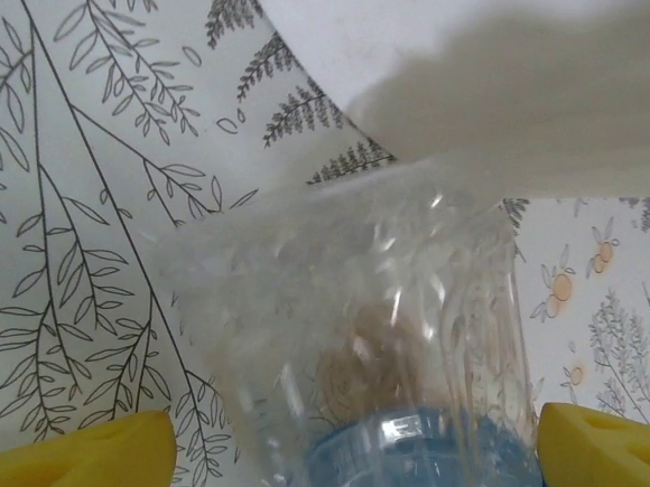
the blue-labelled bottle at 386,381 forward distance from tips along the gripper's pointing direction: 2.7 centimeters.
the blue-labelled bottle at 386,381 left/right from fingers: Right: 1.0 centimeters.
